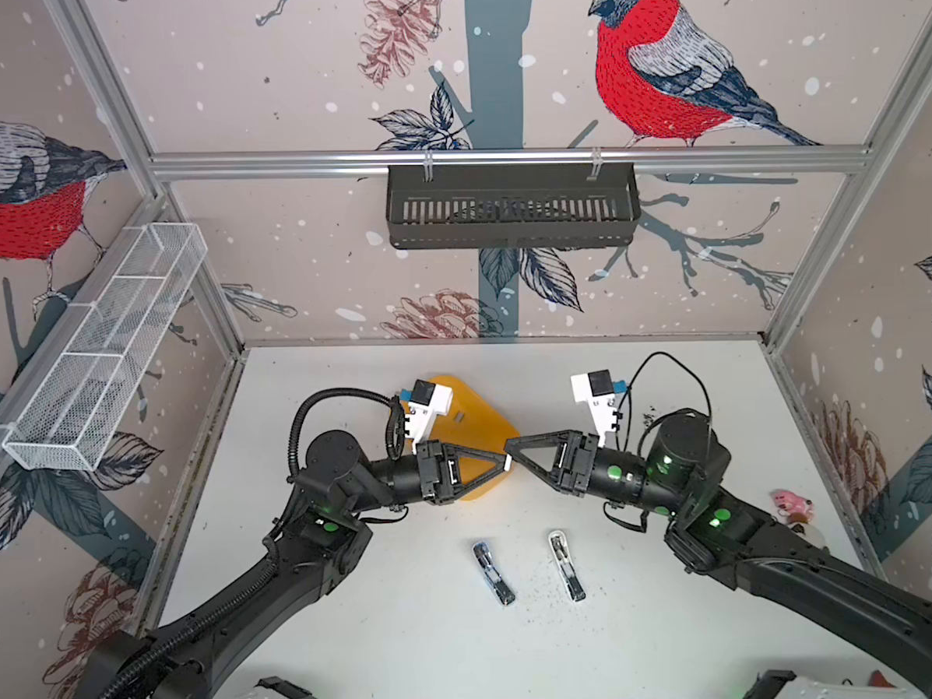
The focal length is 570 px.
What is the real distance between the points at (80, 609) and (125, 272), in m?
0.497
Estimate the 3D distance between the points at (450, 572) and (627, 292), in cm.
68.0
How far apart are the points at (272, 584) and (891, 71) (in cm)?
110.6
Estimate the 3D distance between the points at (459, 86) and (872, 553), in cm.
103.8
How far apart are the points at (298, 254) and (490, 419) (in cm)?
49.5
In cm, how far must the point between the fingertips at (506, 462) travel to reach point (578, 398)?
11.3
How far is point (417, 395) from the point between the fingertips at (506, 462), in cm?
13.3
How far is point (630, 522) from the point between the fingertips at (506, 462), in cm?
15.4
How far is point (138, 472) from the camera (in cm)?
95.1
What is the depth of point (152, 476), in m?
0.995
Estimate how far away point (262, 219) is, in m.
1.056
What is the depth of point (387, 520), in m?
0.665
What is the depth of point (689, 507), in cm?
56.5
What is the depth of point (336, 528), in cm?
62.7
